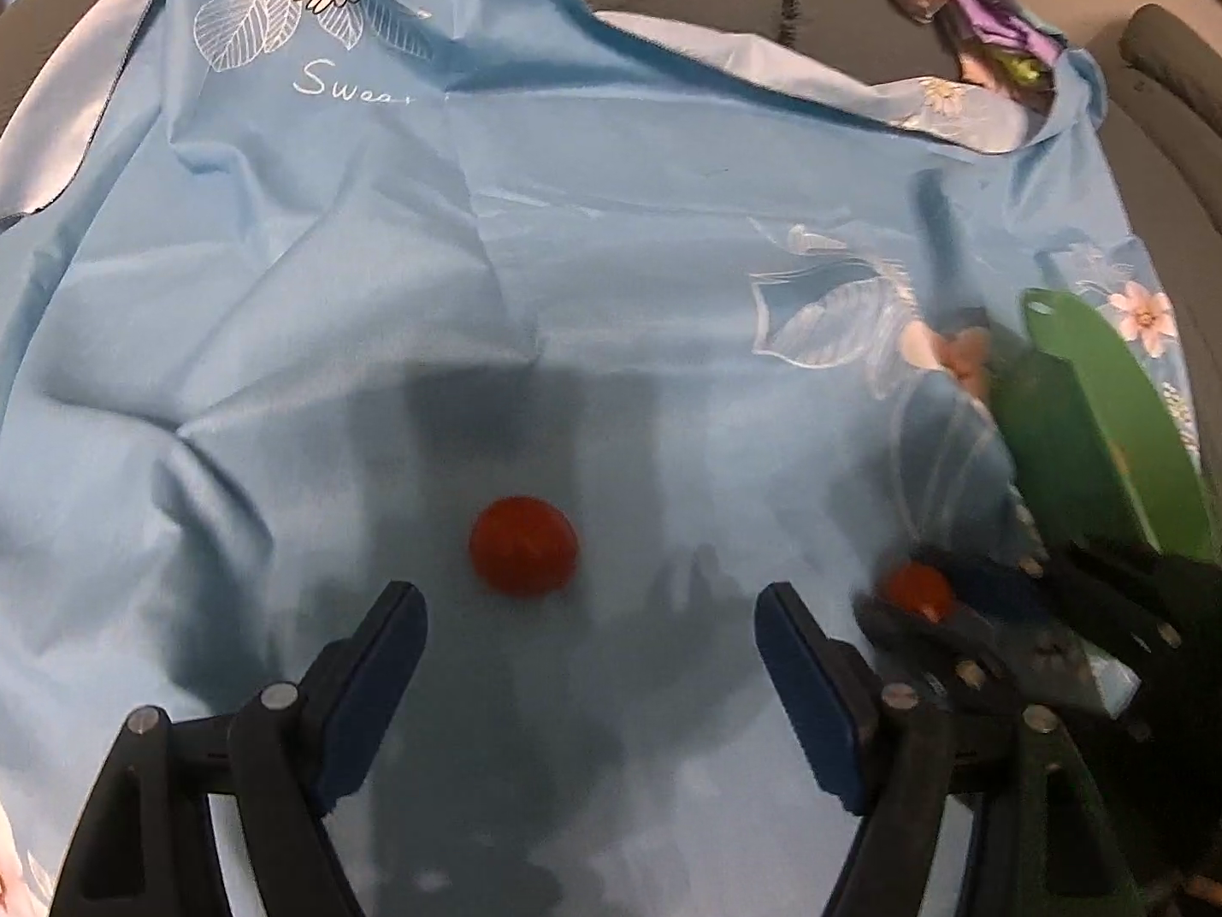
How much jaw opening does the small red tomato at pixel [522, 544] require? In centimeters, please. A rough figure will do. 3 centimeters
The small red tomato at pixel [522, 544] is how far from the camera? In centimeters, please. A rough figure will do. 13 centimeters
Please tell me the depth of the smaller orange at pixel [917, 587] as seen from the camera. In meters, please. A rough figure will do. 0.15 meters
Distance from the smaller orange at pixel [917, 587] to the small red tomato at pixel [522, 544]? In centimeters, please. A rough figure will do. 13 centimeters
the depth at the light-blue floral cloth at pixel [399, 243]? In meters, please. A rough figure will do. 0.16 meters
